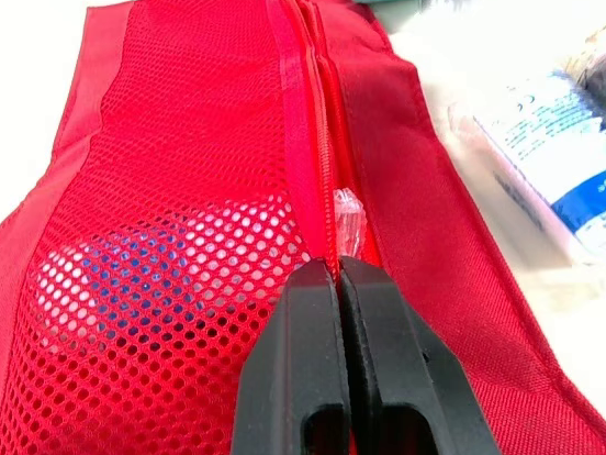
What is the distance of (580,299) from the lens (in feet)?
0.369

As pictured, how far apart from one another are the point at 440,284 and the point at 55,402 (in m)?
0.107

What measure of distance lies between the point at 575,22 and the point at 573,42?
0.015 m

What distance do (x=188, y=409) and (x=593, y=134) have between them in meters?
0.132

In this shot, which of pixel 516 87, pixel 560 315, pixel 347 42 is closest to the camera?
pixel 560 315

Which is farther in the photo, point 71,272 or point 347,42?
point 347,42

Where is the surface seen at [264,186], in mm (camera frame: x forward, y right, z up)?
(127, -11, 12)

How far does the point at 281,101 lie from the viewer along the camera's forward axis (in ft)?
0.514

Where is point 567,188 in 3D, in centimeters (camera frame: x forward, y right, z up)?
(12.4, 7.5, 1.1)

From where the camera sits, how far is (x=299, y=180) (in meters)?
0.124

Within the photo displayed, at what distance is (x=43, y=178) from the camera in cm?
18.6

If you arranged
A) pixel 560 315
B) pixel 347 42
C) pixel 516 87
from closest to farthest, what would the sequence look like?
1. pixel 560 315
2. pixel 516 87
3. pixel 347 42

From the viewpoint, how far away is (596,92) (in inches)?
5.42

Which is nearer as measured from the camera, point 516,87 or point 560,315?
point 560,315

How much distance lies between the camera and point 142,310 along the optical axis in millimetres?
112

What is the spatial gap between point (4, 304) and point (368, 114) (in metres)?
0.139

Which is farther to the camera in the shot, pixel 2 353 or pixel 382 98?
pixel 382 98

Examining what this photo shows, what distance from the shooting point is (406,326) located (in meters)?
0.066

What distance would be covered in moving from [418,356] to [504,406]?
0.060 m

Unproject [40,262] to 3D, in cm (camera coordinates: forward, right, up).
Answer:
(12.9, -8.1, -1.1)

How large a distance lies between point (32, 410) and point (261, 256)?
0.219 ft

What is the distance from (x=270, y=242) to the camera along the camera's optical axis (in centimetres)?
11.4

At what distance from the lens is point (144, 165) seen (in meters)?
0.154
